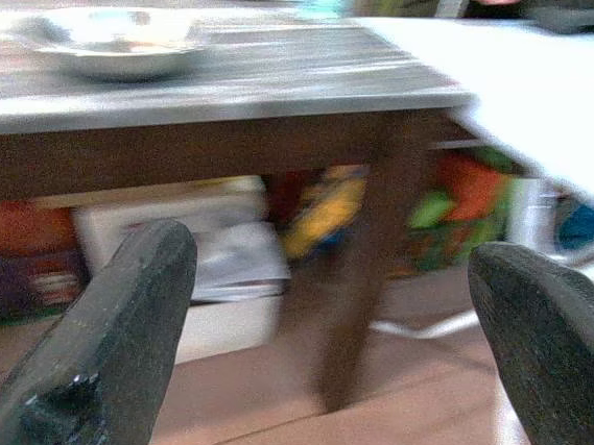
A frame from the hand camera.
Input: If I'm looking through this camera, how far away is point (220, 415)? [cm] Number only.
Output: 86.8
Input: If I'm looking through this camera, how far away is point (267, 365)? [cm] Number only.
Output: 96.2
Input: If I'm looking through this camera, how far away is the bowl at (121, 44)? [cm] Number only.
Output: 40.6
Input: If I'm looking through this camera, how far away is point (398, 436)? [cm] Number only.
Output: 86.1
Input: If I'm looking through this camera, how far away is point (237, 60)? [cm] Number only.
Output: 43.6
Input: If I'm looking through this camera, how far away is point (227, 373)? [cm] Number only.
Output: 93.8
